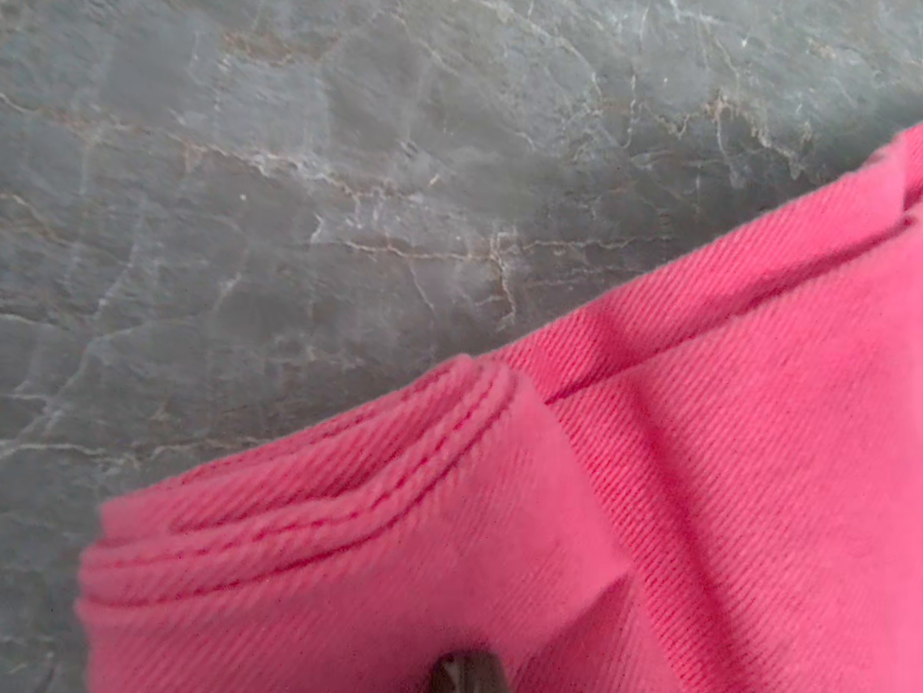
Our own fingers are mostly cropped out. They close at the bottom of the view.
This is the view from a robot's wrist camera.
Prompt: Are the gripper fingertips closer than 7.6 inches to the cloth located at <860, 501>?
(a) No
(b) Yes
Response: b

